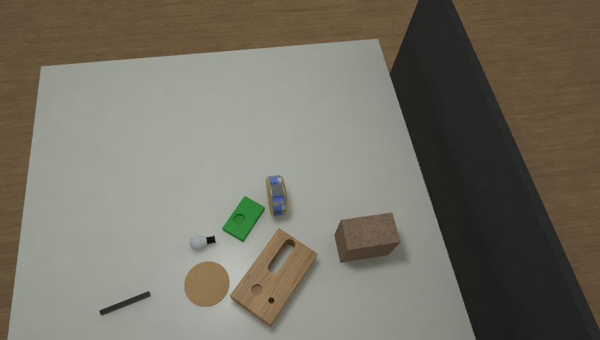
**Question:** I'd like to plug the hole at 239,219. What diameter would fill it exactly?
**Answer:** ~2.6 cm

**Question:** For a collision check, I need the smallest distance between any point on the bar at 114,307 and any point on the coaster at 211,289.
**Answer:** ~6.5 cm

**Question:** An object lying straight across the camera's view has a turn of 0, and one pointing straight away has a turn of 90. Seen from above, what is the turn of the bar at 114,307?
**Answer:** ~23°

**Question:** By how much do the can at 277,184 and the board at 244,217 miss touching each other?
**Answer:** ~1.0 cm

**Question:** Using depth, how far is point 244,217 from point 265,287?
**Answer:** ~16.5 cm

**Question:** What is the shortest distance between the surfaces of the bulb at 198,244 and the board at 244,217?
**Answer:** ~2.2 cm

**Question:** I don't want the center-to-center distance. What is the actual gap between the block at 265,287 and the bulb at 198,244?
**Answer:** ~9.4 cm

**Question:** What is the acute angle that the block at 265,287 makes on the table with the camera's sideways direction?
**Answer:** ~56°

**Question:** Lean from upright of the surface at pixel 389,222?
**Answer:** ~90°

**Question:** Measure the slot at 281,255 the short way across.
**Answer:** ~2.4 cm

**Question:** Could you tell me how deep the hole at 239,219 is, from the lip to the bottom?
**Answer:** ~0.9 cm

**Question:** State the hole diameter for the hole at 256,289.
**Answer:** ~2.2 cm

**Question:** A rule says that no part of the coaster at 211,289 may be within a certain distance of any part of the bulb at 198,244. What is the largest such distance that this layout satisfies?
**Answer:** ~2.5 cm

